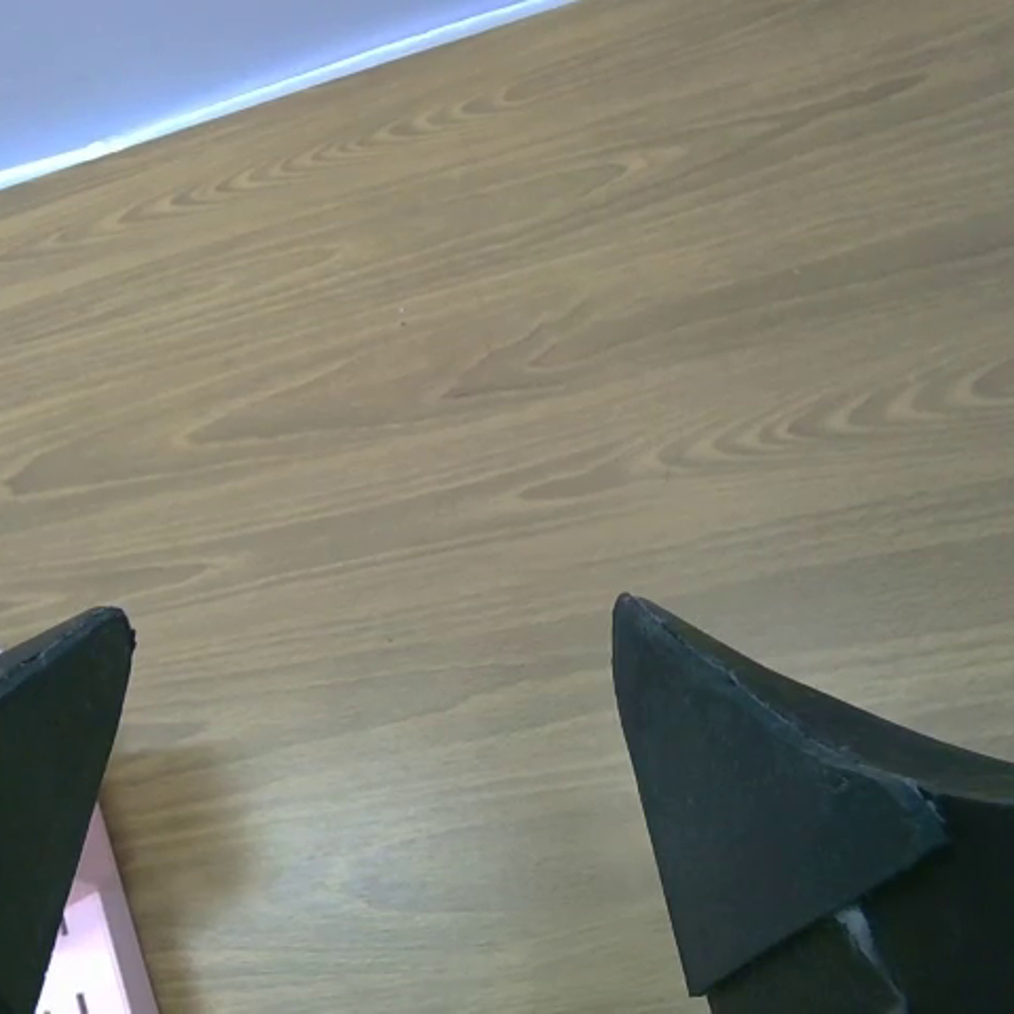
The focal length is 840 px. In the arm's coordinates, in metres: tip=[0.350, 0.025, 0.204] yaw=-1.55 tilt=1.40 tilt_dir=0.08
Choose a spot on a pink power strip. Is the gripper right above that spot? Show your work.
Pink power strip: at (94, 977)
Going straight down, the gripper lands at: (535, 801)
Gap right in the image ≈ -0.155 m
Gap up in the image ≈ -0.056 m
Image right, in the arm's axes = (cos(yaw), sin(yaw)) = (cos(-1.55), sin(-1.55)) = (0.021, -1.000)
Image up, in the arm's axes = (-sin(yaw), cos(yaw)) = (1.000, 0.021)
Move = gap right × image right + gap up × image up = -0.155 × (0.021, -1.000) + (-0.056) × (1.000, 0.021) = (-0.059, 0.154) m
New position = tip + move = (0.350, 0.025) + (-0.059, 0.154) = (0.291, 0.179) m
Distance to move = √((-0.059)² + 0.154²) = 0.165 m
Lined up (within 0.02 m)? 0.165 ≥ 0.02, so no
